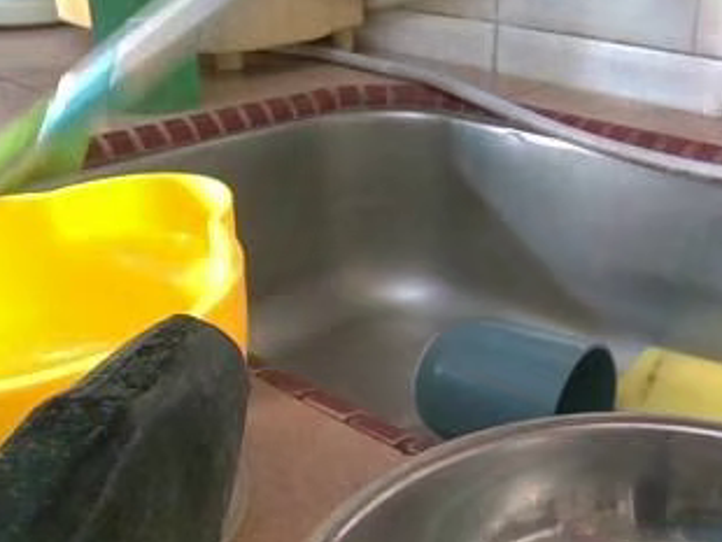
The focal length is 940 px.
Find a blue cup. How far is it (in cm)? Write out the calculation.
Pixel: (487, 373)
Endpoints: (415, 387), (608, 353)
Apparent size = sqrt((608 - 415)**2 + (387 - 353)**2) = 196 px
True size ~ 10.6 cm
Depth = focal length * true size / apparent size = 940 * 10.6 / 196 = 50.8 cm
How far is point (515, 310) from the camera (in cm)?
64.0
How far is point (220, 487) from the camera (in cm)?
9.2
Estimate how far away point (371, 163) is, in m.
0.646
